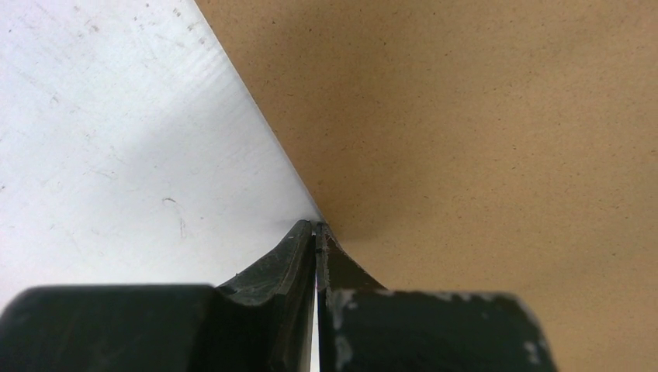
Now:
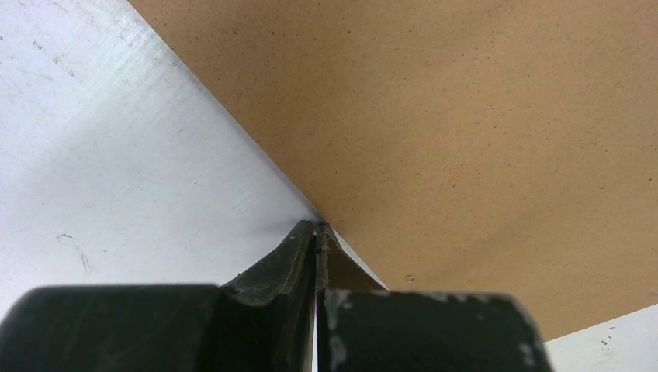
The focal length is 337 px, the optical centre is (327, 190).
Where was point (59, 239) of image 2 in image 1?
[165, 201]
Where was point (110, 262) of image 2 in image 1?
[206, 229]
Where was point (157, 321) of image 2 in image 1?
on the gripper
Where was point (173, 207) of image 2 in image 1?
[273, 181]
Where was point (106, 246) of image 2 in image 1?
[205, 213]
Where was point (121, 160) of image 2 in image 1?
[233, 130]
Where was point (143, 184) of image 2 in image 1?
[250, 155]
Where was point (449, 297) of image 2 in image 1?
on the gripper
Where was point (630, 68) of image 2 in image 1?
out of view
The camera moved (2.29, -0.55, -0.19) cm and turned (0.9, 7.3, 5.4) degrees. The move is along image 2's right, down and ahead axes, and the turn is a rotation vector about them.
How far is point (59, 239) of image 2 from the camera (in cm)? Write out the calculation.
Same point in image 1: (165, 201)
Lens distortion: small
With the camera's turn undone = (165, 201) rotated by (-0.9, -7.3, -5.4) degrees = (110, 226)
Disparity in x = 110 - 59 = 51 px
Pixels from centre = 110 - 327 = -217 px
Depth = (focal length * move right - pixels from centre * move ahead) / disparity = (337 * 2.29 - (-217) * (-0.19)) / 51 = (771.73 - 41.23) / 51 = 730.5 / 51 = 14.3 cm
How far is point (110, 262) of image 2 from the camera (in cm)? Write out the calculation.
Same point in image 1: (206, 229)
Lens distortion: small
With the camera's turn undone = (206, 229) rotated by (-0.9, -7.3, -5.4) degrees = (159, 251)
Disparity in x = 159 - 110 = 49 px
Pixels from centre = 159 - 327 = -168 px
Depth = (focal length * move right - pixels from centre * move ahead) / disparity = (337 * 2.29 - (-168) * (-0.19)) / 49 = (771.73 - 31.92) / 49 = 739.81 / 49 = 15.1 cm
